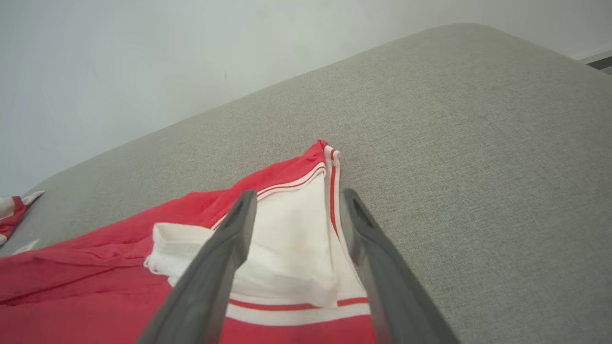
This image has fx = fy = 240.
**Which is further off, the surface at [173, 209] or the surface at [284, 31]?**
surface at [284, 31]

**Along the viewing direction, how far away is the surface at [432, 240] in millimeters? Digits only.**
166

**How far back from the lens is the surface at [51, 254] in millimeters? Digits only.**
230

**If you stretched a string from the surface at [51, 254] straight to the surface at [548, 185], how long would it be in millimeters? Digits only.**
461

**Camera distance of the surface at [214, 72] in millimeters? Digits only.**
542

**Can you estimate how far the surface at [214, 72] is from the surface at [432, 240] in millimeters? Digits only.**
578

